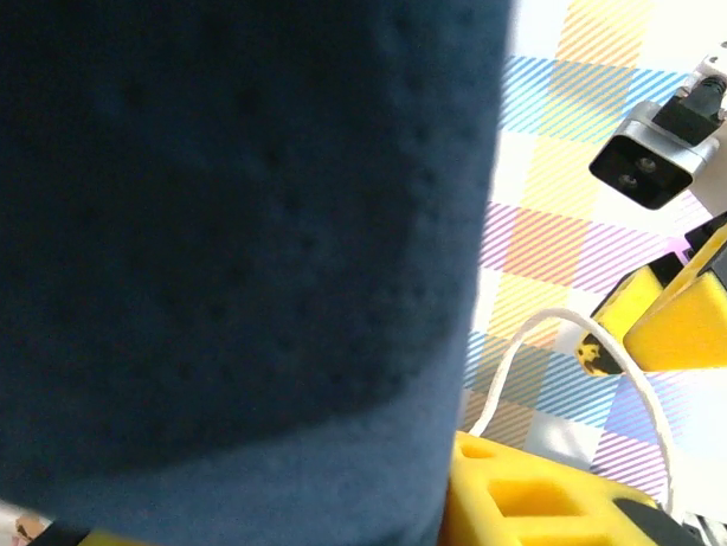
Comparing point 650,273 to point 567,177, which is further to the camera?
point 567,177

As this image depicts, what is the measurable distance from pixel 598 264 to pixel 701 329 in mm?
459

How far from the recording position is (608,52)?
1.759 feet

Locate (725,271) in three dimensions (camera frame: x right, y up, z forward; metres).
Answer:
(0.122, 0.000, 0.157)

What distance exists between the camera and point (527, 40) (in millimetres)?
559

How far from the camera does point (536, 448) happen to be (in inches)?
25.45

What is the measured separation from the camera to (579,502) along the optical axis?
63 millimetres

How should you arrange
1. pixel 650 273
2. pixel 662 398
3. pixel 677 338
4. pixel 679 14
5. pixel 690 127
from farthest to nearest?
1. pixel 662 398
2. pixel 679 14
3. pixel 650 273
4. pixel 690 127
5. pixel 677 338

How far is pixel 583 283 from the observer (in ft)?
1.94

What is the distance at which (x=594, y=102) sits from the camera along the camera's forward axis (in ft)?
1.81

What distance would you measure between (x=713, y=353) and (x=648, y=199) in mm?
104

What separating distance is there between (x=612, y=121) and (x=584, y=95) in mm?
45

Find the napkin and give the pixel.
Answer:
(231,230)

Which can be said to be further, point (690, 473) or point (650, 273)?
point (690, 473)

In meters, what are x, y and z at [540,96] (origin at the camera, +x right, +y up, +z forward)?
(0.215, 0.214, 0.567)

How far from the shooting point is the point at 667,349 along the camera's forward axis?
0.17 meters

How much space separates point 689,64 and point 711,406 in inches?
15.89

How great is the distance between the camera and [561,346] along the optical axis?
2.012ft
